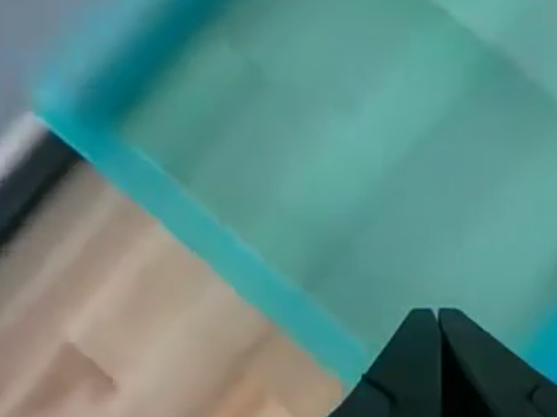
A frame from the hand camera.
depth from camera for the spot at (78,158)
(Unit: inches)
12.6
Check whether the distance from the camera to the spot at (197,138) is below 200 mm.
No
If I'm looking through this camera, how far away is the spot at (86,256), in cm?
31.2
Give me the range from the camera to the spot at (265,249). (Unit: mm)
291
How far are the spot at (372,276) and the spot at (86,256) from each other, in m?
0.152
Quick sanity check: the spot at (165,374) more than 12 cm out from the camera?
Yes
